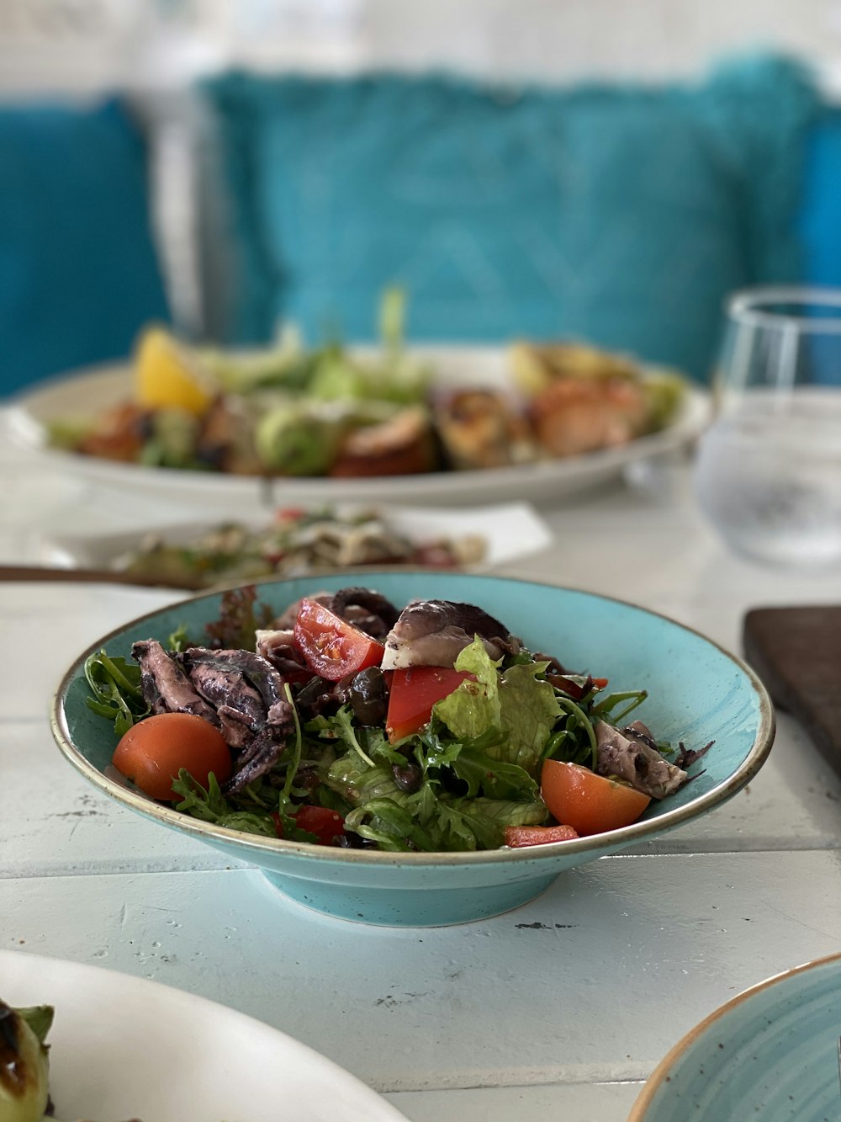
viewer distance to the grilled octopus chunk at pixel (443,634): 58.9 centimetres.
distance camera to the turquoise cushion at pixel (515,205): 149.3 centimetres.
the turquoise ceramic bowl at pixel (473,878) or the small white dish at pixel (414,521) farther away: The small white dish.
depth reading for point (108,503): 94.8 centimetres.
